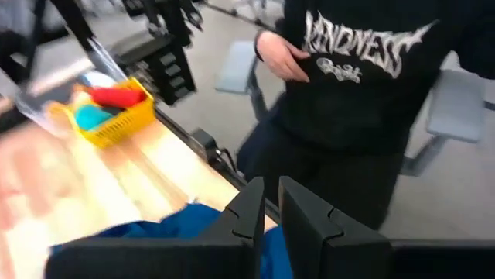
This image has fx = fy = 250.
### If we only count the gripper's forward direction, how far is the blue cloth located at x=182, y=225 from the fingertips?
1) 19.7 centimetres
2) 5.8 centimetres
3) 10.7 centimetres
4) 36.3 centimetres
1

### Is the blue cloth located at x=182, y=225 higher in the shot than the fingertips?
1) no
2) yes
1

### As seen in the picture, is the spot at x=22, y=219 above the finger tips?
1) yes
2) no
2

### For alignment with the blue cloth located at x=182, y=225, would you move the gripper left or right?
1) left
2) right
1

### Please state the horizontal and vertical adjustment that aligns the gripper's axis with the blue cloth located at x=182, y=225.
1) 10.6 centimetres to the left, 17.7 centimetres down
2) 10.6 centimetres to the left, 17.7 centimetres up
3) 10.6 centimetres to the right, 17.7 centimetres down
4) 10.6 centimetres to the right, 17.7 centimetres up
1

